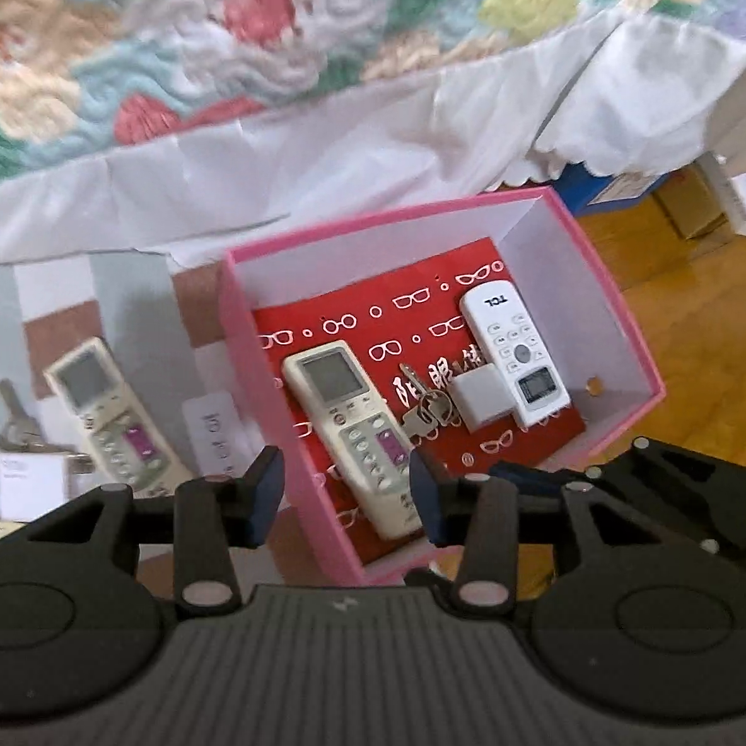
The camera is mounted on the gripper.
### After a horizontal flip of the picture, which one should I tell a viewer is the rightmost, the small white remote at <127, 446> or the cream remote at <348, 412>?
the small white remote

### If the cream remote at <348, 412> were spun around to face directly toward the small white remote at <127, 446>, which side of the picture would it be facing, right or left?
left

